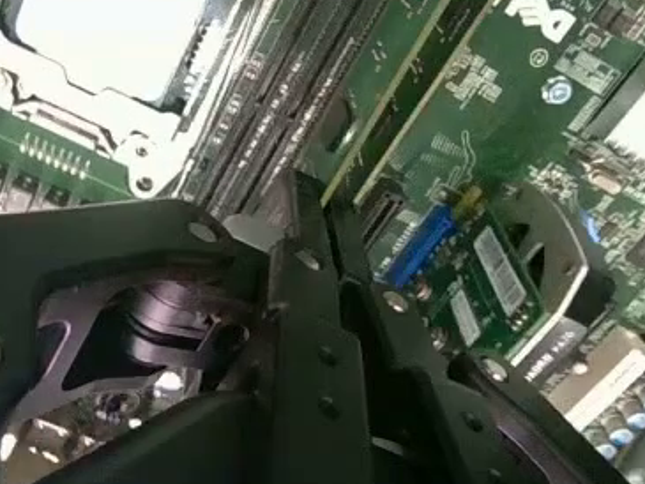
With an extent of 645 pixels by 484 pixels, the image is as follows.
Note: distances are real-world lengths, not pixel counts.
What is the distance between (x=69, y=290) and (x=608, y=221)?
0.611 ft

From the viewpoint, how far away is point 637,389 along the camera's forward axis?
0.261 meters

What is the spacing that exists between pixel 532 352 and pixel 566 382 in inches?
4.07

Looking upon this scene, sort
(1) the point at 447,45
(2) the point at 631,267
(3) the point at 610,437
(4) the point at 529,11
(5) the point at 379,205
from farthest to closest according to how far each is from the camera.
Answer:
(3) the point at 610,437
(2) the point at 631,267
(5) the point at 379,205
(4) the point at 529,11
(1) the point at 447,45

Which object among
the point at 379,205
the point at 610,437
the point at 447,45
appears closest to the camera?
the point at 447,45

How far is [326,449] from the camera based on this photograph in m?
0.078

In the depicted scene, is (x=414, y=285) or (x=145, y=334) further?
(x=414, y=285)

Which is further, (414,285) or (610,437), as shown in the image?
(610,437)

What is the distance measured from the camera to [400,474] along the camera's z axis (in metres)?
0.092

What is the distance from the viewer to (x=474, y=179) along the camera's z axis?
220 mm

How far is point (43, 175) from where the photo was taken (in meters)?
0.211

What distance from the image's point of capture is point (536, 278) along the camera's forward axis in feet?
0.572

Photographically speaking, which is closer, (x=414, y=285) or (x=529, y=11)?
(x=529, y=11)

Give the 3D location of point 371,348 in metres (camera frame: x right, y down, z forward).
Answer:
(0.008, 0.018, 0.119)

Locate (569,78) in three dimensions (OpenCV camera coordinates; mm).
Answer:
(70, -46, 205)

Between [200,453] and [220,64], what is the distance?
0.455 ft

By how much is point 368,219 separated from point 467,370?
0.329 feet

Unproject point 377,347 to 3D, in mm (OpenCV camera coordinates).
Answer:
(9, 18, 118)

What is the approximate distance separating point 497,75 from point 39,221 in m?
0.147

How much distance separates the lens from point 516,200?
0.196 meters

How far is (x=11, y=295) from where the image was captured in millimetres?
80

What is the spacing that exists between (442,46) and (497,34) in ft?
0.107

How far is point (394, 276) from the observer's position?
22.9 centimetres
